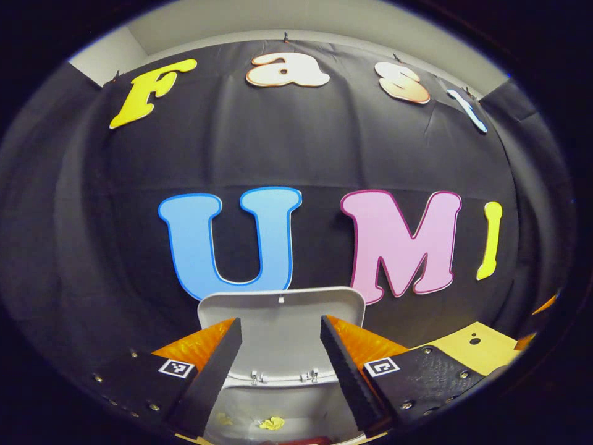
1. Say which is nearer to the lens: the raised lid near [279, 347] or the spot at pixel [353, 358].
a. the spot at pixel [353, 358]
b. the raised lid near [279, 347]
a. the spot at pixel [353, 358]
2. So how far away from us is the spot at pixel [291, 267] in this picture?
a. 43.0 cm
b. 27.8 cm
a. 43.0 cm
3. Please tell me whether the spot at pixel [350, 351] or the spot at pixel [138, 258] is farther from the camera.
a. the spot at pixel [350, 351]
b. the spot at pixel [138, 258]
b. the spot at pixel [138, 258]
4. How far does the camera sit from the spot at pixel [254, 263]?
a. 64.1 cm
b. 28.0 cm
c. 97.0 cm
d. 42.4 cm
d. 42.4 cm
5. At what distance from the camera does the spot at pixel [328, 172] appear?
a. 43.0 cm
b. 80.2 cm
a. 43.0 cm
